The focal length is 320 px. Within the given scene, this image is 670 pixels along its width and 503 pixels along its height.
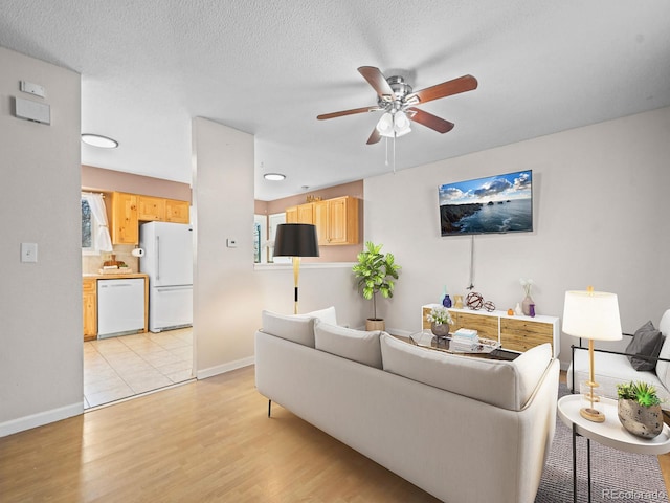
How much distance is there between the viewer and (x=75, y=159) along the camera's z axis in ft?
8.28

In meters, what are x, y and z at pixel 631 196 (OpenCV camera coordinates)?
(3.02, -0.56, 3.21)

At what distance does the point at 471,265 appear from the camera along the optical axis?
4.37m

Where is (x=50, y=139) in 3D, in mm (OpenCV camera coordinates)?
(-2168, -851, 2406)

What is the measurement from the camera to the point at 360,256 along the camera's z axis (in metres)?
5.05

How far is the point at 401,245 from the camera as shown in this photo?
5.14 m

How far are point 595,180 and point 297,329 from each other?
354 centimetres

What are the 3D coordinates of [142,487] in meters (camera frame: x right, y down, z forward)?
(-1.04, 1.28, 1.71)

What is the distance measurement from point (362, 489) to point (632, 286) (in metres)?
3.37

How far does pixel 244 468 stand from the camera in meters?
1.87

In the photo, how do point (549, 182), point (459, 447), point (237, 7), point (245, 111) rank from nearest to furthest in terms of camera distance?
point (459, 447) < point (237, 7) < point (245, 111) < point (549, 182)

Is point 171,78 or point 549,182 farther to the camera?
point 549,182

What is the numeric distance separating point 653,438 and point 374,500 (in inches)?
50.7

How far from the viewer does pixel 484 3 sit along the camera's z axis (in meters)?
1.80

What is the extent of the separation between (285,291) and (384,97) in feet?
8.59

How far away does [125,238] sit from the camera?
526 cm

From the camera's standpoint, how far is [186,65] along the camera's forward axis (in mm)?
2379

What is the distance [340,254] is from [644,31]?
4791 mm

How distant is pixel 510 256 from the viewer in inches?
159

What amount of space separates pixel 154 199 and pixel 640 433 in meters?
6.38

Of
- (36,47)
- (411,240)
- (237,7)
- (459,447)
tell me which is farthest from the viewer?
(411,240)

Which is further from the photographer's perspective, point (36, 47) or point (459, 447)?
point (36, 47)

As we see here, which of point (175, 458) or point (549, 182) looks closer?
point (175, 458)
